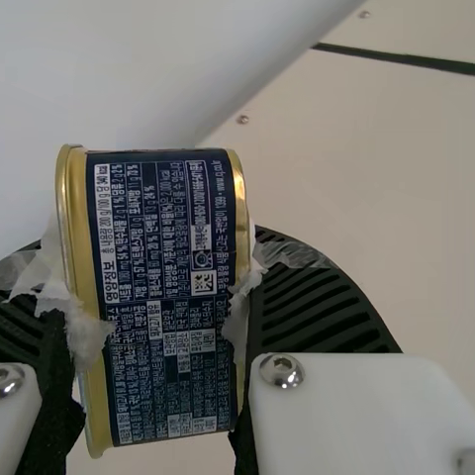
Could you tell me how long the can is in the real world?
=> 8.1 centimeters, roughly.
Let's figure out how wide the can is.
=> Roughly 4.1 centimeters.
